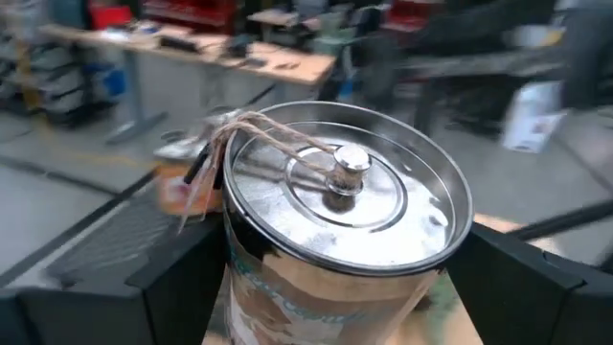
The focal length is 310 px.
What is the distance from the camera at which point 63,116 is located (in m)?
2.38

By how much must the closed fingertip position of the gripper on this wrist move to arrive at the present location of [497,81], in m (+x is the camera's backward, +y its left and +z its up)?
(-0.106, -0.122, 0.084)

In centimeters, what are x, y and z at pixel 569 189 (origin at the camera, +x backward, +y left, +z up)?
(-280.2, -238.0, -12.8)

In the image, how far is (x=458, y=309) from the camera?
0.48 m

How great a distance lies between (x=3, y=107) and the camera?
2.50 meters

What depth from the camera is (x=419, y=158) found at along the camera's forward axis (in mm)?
107

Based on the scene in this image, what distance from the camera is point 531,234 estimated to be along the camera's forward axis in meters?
0.51

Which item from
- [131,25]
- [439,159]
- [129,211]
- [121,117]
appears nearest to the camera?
[439,159]

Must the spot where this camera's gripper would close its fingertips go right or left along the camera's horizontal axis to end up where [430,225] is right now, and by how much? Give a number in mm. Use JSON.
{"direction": "right", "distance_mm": 25}

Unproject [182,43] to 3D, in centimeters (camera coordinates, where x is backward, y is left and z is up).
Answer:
(-187.0, 76.9, 79.9)

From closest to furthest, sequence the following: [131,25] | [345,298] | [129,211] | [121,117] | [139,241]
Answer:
[345,298]
[139,241]
[129,211]
[131,25]
[121,117]

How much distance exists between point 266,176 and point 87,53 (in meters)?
3.13

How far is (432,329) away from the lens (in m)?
0.44

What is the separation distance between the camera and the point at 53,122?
244.3cm

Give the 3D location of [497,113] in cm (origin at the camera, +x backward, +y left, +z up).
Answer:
(-362.1, -221.9, 72.6)

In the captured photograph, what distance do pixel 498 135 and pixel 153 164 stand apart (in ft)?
12.16

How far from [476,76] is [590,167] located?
13.913ft

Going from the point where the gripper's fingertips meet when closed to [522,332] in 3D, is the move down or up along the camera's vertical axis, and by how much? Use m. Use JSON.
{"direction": "down", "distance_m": 0.017}

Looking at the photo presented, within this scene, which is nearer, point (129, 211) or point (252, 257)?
point (252, 257)

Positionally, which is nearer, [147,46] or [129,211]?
[129,211]

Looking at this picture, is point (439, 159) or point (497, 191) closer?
point (439, 159)

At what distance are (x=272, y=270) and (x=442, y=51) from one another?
0.21 meters

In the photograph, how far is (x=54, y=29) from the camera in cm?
196.5

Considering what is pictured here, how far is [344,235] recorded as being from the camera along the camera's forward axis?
79 millimetres

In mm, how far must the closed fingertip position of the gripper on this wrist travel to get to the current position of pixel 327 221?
29

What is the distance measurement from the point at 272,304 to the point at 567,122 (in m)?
5.83

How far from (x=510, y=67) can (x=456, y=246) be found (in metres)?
0.18
